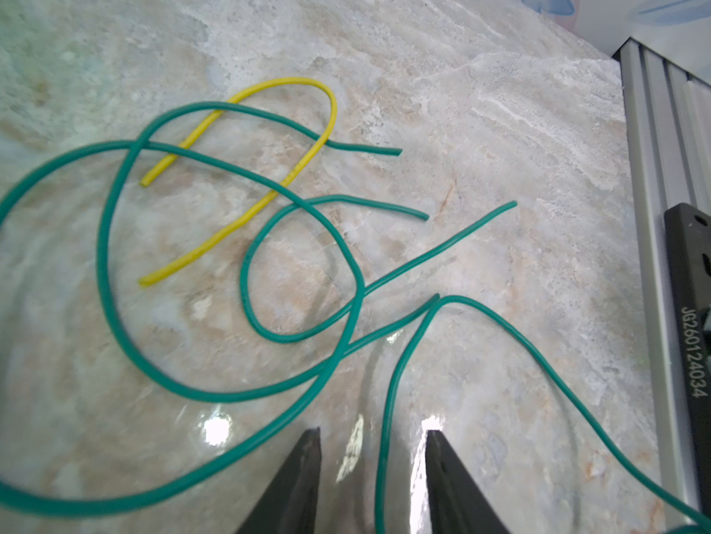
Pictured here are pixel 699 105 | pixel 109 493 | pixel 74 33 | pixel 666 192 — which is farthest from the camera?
pixel 699 105

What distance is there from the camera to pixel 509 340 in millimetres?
130

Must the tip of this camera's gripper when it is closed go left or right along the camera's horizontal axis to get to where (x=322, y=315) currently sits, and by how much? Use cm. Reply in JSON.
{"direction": "left", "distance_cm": 1.9}

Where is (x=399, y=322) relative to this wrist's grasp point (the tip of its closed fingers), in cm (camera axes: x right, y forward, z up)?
(1.2, 2.7, 3.0)

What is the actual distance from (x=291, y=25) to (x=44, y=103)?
121 millimetres

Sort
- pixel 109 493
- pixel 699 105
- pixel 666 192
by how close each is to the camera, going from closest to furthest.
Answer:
pixel 109 493 < pixel 666 192 < pixel 699 105

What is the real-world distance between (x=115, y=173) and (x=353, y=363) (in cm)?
11.4

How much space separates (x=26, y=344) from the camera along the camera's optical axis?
0.313ft

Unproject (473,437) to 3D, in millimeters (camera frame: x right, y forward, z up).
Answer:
(45, 111, -61)

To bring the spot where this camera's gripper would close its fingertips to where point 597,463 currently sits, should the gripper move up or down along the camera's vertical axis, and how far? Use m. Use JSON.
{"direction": "down", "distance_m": 0.025}

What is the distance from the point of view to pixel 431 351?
0.393ft

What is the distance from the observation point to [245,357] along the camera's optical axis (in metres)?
0.106

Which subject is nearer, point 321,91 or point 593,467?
point 593,467

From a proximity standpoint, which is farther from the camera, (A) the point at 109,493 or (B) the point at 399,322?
(B) the point at 399,322

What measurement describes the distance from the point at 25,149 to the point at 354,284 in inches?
5.08

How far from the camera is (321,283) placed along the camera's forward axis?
0.398 ft

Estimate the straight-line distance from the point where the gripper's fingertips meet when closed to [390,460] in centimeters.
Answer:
1.5

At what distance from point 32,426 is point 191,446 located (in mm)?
42

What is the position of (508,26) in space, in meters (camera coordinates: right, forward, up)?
(0.123, 0.234, 0.179)

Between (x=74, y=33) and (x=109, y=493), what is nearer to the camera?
(x=109, y=493)

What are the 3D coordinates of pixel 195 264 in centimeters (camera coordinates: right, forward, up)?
(-5.8, 11.4, 0.1)

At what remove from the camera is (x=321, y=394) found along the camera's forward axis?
0.347 ft

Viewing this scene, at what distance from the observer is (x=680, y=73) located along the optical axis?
27.5 centimetres

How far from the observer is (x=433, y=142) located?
6.54 inches

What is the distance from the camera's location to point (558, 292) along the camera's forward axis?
0.146 m

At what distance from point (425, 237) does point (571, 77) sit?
206 millimetres

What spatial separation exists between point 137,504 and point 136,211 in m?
0.089
